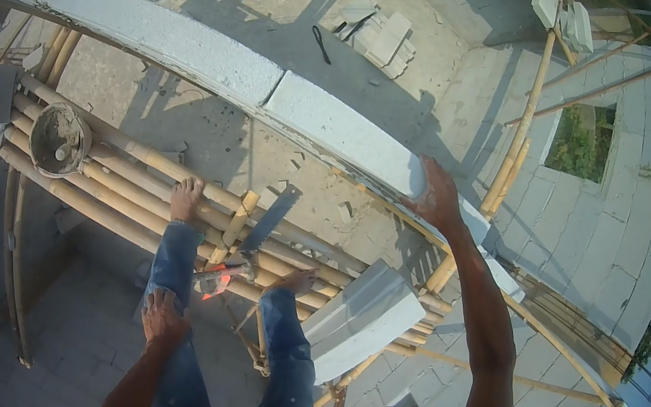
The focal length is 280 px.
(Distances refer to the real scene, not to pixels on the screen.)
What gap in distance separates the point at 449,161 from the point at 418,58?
1359 millimetres

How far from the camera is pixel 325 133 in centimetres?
44.4

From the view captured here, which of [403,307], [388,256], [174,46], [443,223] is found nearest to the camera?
[174,46]

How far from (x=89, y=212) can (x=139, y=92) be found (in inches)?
73.84

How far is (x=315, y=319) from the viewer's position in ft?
3.677

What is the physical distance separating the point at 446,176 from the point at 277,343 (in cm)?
63.5

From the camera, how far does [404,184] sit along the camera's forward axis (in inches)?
19.95

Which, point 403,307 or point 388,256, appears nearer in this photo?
point 403,307

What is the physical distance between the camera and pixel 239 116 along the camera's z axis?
2.425m

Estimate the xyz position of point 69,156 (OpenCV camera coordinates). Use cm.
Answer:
(-80.6, -16.5, 58.5)

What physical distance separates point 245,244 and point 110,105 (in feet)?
7.554

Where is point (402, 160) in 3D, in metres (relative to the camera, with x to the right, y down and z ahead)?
(0.143, -0.078, 0.492)

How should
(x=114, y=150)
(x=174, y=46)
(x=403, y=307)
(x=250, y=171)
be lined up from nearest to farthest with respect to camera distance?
(x=174, y=46) < (x=114, y=150) < (x=403, y=307) < (x=250, y=171)

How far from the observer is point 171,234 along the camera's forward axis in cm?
75.4

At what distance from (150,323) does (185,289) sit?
191 mm

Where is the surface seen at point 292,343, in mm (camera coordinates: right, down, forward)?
(-86, 403, 717)

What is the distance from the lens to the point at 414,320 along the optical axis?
1.050 metres

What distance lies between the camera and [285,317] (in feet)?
2.734

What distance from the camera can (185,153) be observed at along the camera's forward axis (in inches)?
90.77

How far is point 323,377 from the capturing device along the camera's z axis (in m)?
1.026

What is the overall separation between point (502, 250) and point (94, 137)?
2.127 meters

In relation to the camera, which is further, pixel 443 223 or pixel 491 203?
pixel 491 203

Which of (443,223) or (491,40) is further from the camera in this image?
(491,40)
